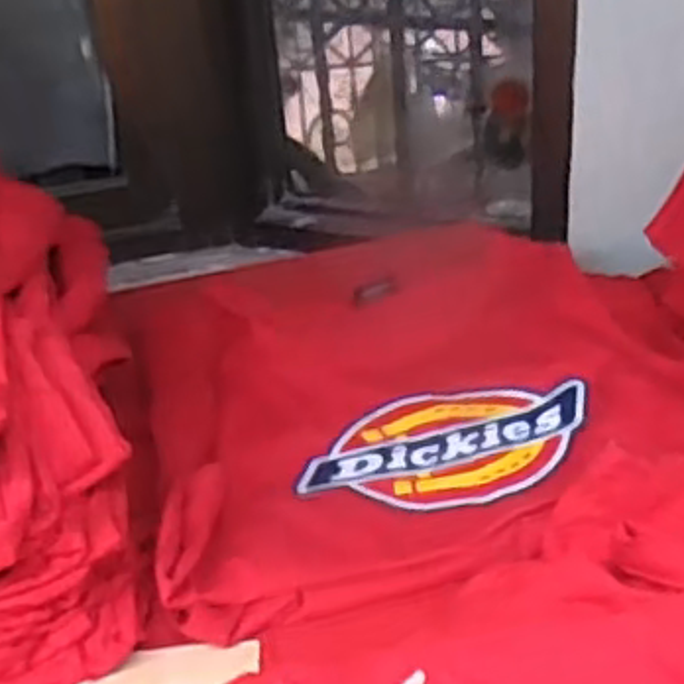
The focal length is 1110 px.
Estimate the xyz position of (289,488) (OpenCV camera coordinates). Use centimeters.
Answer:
(-3.7, 10.3, 78.4)

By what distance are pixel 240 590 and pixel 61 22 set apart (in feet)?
3.087

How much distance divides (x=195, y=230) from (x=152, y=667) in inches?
31.42

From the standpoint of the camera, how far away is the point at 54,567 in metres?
0.639

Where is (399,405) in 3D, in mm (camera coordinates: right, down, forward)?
(45, 50, 864)

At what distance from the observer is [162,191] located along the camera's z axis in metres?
1.364

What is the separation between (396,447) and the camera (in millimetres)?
827

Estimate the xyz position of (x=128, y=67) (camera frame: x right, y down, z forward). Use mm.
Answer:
(-237, -306, 1297)

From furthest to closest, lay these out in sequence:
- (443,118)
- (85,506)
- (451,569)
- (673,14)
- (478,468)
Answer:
(443,118), (673,14), (478,468), (451,569), (85,506)

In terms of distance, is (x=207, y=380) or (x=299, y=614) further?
(x=207, y=380)

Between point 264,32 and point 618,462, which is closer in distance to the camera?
point 618,462

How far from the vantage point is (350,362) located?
900 mm

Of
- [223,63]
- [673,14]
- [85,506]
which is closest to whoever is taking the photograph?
[85,506]

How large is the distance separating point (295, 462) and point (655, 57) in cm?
53.0

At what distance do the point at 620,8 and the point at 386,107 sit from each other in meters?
0.484

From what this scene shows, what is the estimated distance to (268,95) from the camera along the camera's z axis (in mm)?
1337

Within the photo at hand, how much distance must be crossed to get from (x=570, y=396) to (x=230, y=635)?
327mm

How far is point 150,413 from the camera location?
32.92 inches

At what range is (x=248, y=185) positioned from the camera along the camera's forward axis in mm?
1355

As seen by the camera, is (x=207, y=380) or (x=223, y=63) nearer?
(x=207, y=380)

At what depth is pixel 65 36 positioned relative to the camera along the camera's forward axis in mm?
1416

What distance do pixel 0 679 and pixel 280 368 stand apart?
13.00 inches

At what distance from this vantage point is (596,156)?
1100 millimetres
